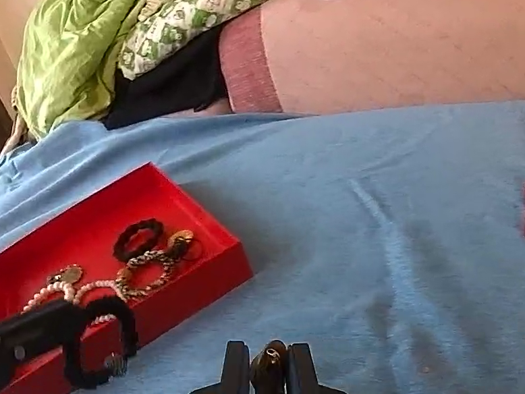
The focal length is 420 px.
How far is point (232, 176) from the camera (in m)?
0.471
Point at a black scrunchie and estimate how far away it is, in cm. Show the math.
Location: (154, 227)
Edge pixels: (113, 253), (163, 224)
Size in pixels = sqrt((163 - 113)^2 + (253 - 224)^2) = 58 px
Actual size: about 5.9 cm
Distance = focal length * actual size / size in pixels = 420 * 5.9 / 58 = 42.7 cm
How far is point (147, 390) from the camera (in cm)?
26.7
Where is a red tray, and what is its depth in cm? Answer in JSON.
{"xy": [84, 233], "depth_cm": 46.4}
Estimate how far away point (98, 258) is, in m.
0.410
